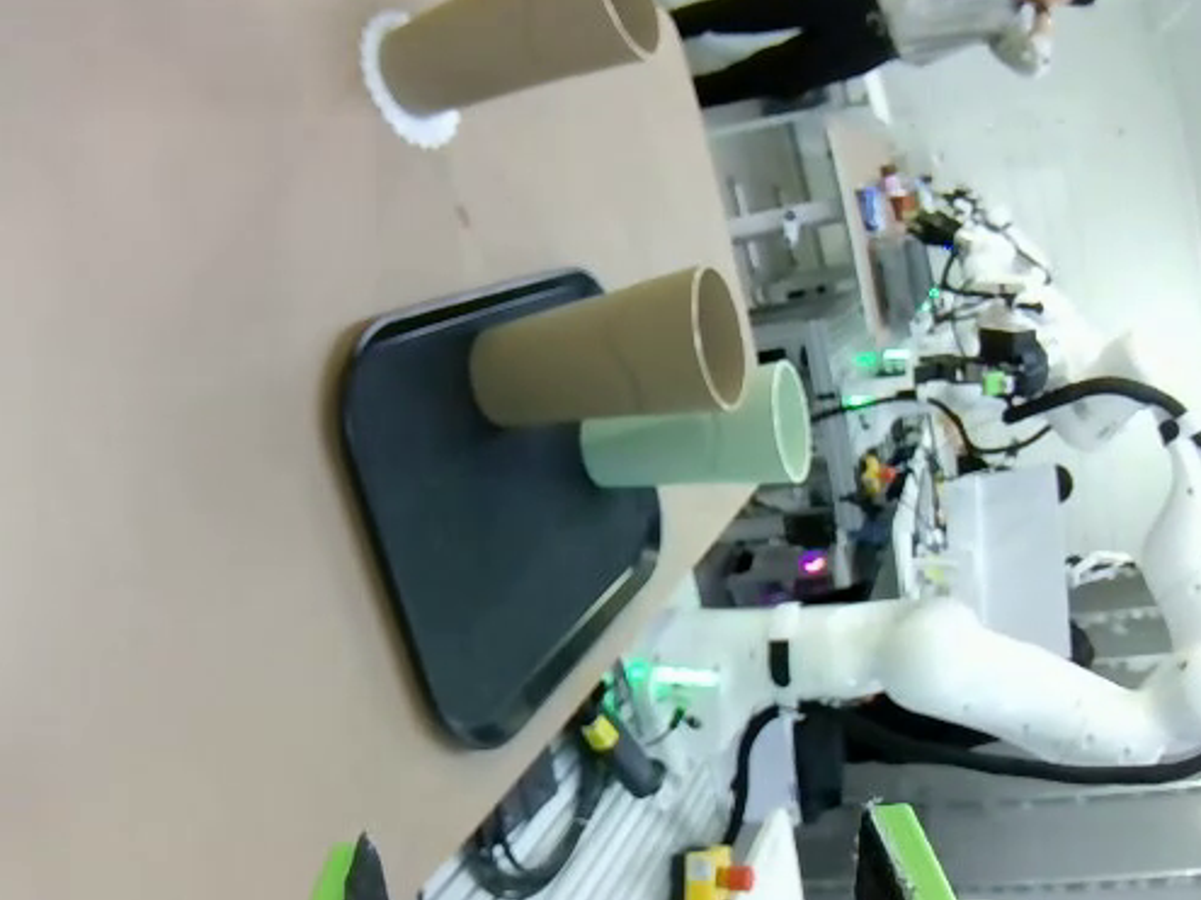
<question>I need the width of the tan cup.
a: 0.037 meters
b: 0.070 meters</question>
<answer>b</answer>
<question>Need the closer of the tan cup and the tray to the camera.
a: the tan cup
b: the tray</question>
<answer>a</answer>
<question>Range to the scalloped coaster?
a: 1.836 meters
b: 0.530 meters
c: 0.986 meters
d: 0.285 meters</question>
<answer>b</answer>
